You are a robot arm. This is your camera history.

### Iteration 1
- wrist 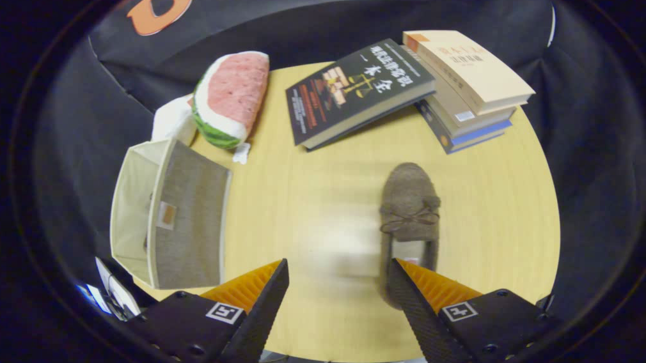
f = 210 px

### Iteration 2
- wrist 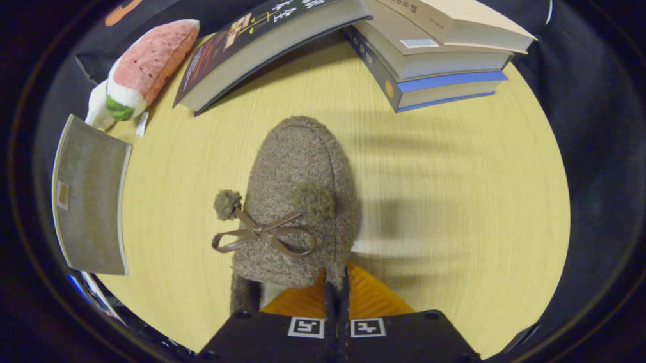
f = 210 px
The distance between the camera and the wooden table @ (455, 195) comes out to 0.161 metres.
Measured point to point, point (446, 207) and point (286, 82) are 0.238 metres apart.
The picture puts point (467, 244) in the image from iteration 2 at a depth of 0.146 metres.
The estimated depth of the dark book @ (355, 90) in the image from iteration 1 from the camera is 0.312 metres.
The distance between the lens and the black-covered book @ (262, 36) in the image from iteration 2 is 0.147 metres.
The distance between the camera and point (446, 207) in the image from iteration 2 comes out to 0.159 metres.
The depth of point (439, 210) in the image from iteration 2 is 0.160 metres.
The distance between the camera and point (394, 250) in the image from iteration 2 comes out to 0.156 metres.
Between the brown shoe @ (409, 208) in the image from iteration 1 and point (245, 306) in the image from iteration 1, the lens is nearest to point (245, 306) in the image from iteration 1.
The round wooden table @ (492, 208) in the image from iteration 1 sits 0.260 metres from the camera.
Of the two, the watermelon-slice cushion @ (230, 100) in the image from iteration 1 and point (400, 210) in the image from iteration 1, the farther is the watermelon-slice cushion @ (230, 100) in the image from iteration 1.
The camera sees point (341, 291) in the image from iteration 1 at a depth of 0.271 metres.
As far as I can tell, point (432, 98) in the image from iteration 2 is 0.179 metres from the camera.
